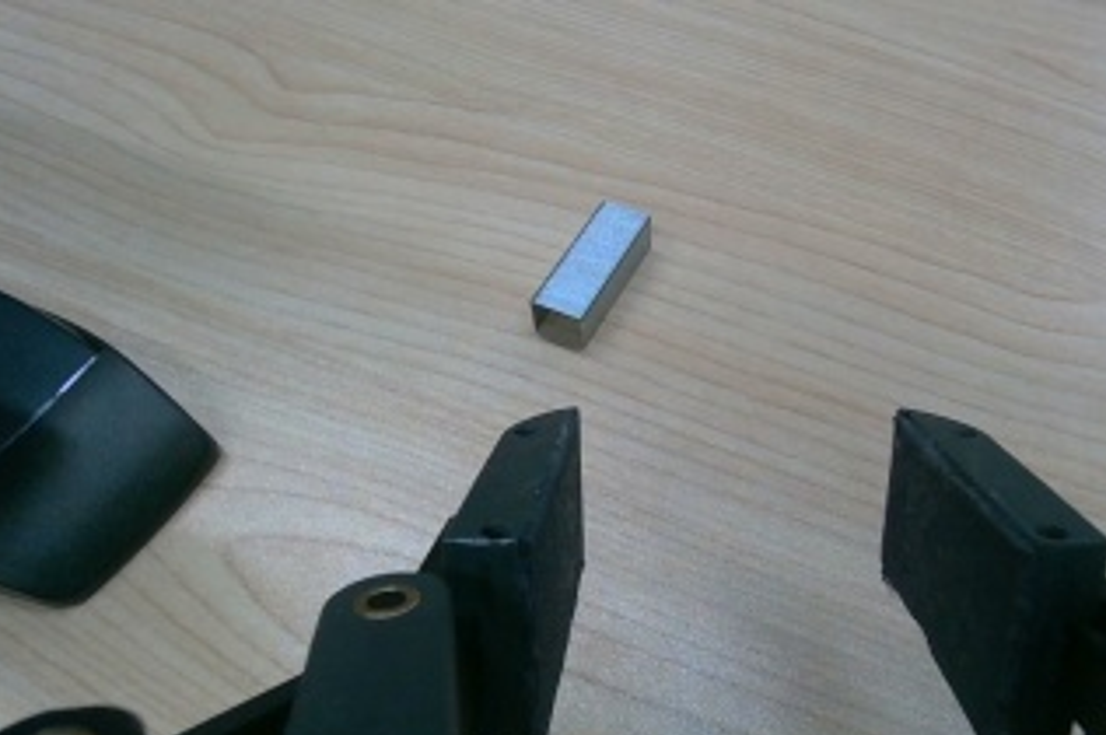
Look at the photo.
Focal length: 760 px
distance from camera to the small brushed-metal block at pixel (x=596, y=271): 17 cm
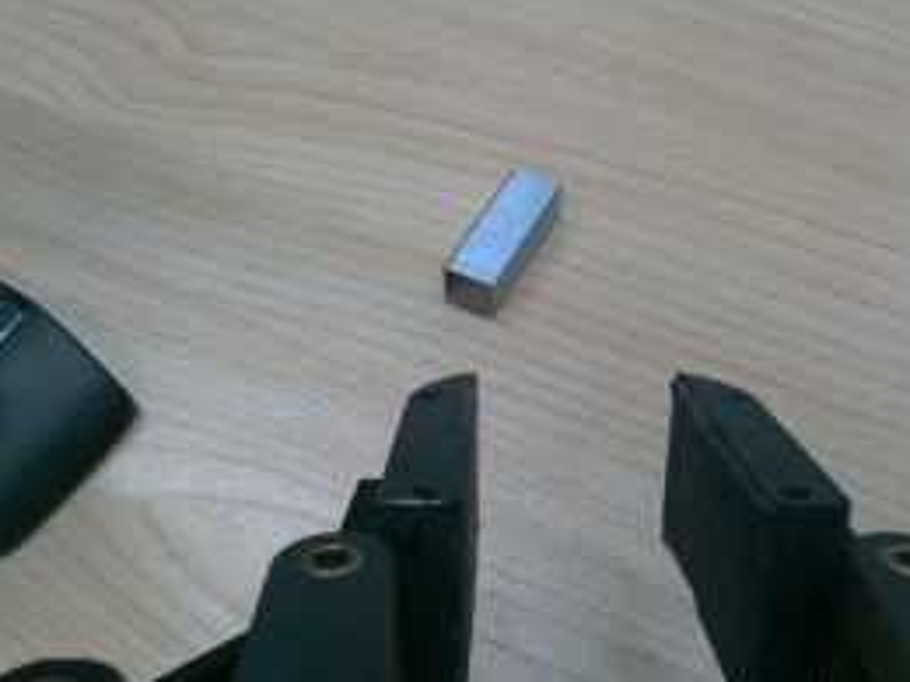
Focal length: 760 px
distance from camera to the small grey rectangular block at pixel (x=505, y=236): 17 cm
